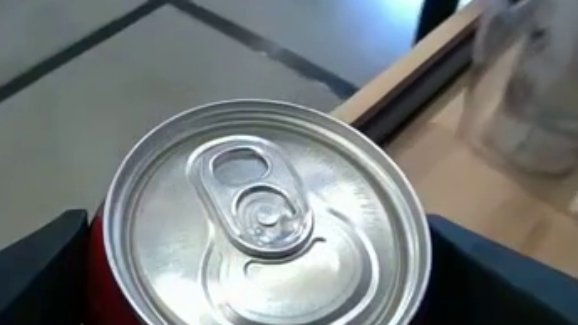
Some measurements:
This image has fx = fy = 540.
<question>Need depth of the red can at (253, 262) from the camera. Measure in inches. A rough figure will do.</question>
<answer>Roughly 3 inches from the viewpoint.</answer>
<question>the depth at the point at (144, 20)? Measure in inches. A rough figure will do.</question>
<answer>Looks like 75 inches.</answer>
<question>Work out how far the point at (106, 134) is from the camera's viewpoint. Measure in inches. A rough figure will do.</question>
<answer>Estimated at 61 inches.</answer>
